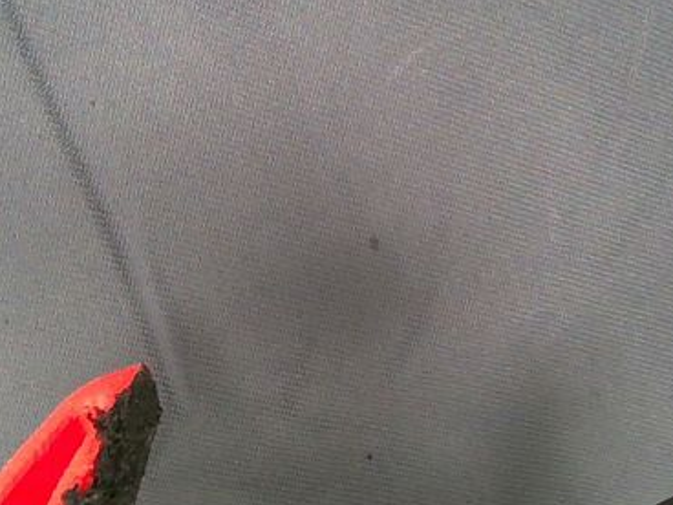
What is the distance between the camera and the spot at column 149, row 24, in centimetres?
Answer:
13.4
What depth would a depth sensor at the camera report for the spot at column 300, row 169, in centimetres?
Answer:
14.3
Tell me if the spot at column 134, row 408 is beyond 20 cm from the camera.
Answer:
no
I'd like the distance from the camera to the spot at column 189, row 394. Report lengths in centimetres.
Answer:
14.6
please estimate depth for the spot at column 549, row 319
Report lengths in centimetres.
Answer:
15.6
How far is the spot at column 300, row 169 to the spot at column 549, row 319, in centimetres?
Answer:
6.4
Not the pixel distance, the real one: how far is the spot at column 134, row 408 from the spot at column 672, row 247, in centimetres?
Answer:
12.3
